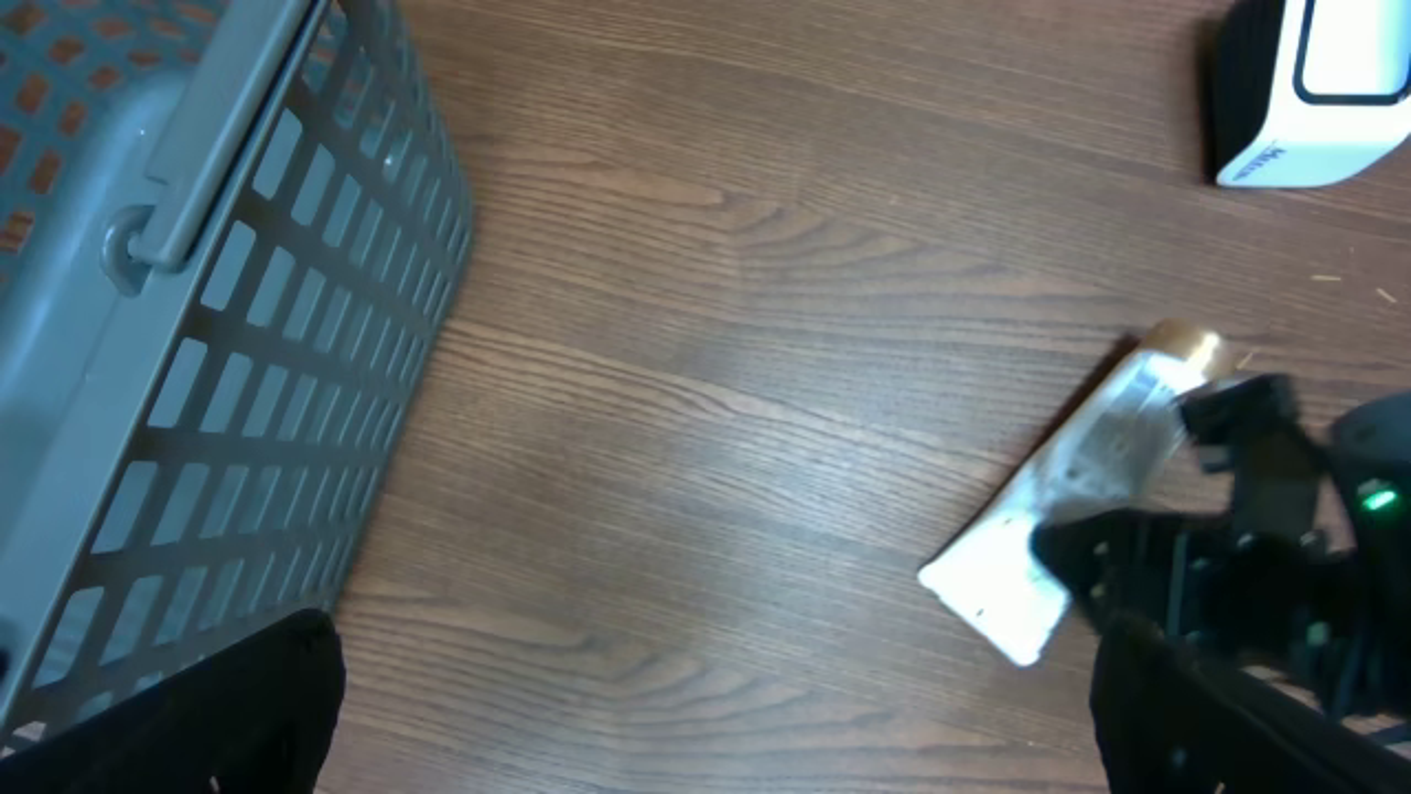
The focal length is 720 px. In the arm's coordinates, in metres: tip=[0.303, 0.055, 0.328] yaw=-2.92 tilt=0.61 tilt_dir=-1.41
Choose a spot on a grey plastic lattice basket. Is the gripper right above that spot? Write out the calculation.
Grey plastic lattice basket: at (237, 195)
Spot straight below the gripper: (680, 542)
Error right in the picture ≈ -0.123 m
Error up in the picture ≈ 0.099 m
Picture right, in the arm's axes = (cos(yaw), sin(yaw)) = (cos(-2.92), sin(-2.92)) = (-0.976, -0.220)
Picture up, in the arm's axes = (-sin(yaw), cos(yaw)) = (0.220, -0.976)
Move = error right × picture right + error up × picture up = -0.123 × (-0.976, -0.220) + 0.099 × (0.220, -0.976) = (0.142, -0.070) m
New position = tip + move = (0.303, 0.055) + (0.142, -0.070) = (0.445, -0.015) m
Length of the move = √(0.142² + (-0.070)²) = 0.158 m
Lined up (within 0.02 m)? 0.158 ≥ 0.02, so no
